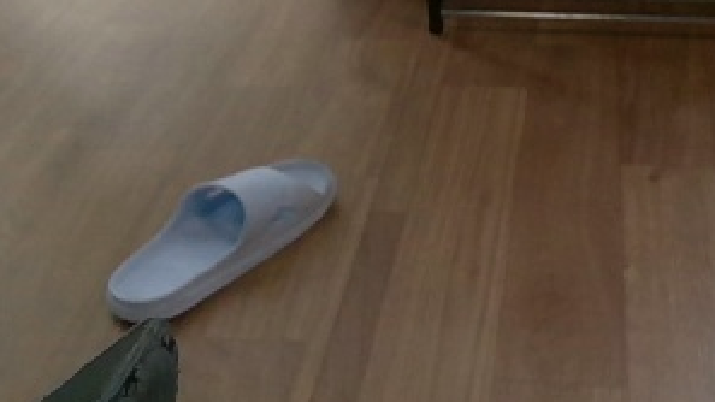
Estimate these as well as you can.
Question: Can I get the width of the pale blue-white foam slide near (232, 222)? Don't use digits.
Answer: Nine centimetres.

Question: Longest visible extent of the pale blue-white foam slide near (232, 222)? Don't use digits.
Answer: Twenty-three centimetres.

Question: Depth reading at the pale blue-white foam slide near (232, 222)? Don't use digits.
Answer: Eighty-seven centimetres.

